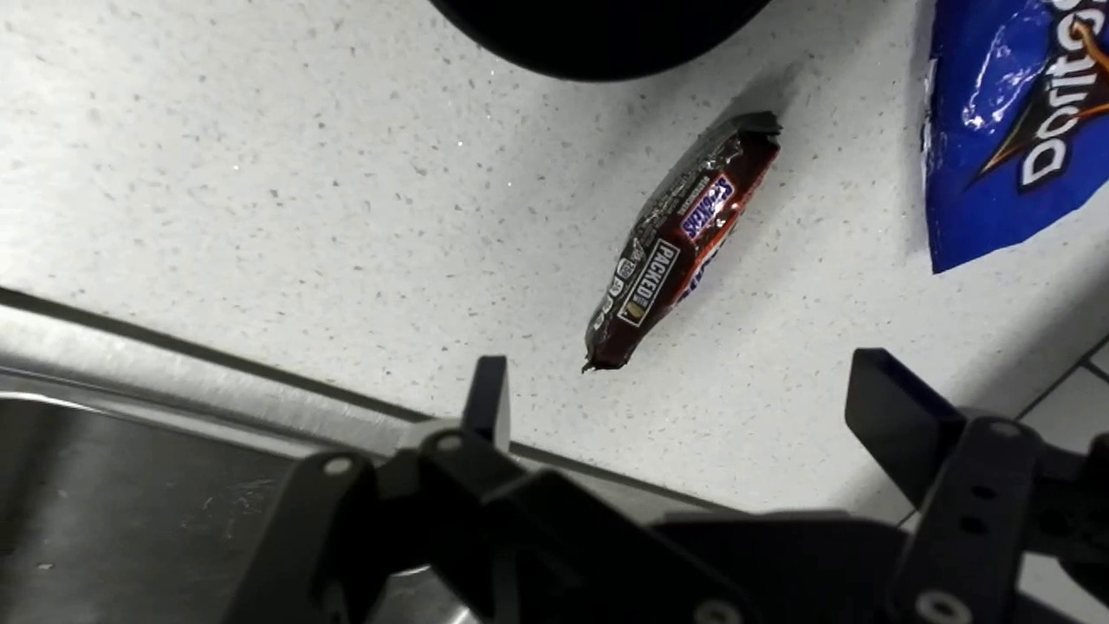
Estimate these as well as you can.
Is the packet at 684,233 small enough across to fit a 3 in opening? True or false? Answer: True
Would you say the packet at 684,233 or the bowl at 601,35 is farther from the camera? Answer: The packet
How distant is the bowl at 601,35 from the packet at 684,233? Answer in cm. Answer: 9.3 cm
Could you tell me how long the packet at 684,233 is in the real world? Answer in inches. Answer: 4.6 in
